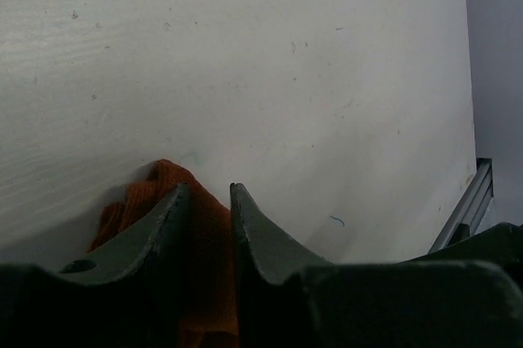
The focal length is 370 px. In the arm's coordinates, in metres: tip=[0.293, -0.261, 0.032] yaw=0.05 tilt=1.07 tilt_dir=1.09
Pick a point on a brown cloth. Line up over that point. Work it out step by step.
Brown cloth: at (208, 321)
Where the gripper would land: (192, 185)
Offset right in the image ~ -0.004 m
Offset up in the image ~ -0.051 m
Image right, in the arm's axes = (cos(yaw), sin(yaw)) = (cos(0.05), sin(0.05)) = (0.999, 0.050)
Image up, in the arm's axes = (-sin(yaw), cos(yaw)) = (-0.050, 0.999)
Move = offset right * image right + offset up * image up = -0.004 * (0.999, 0.050) + (-0.051) * (-0.050, 0.999) = (-0.001, -0.051) m
Goal = tip + move = (0.293, -0.261) + (-0.001, -0.051) = (0.292, -0.312) m
Distance to move = sqrt((-0.001)**2 + (-0.051)**2) = 0.051 m
Lined up before the move (within 0.02 m)? 0.051 >= 0.02, so no
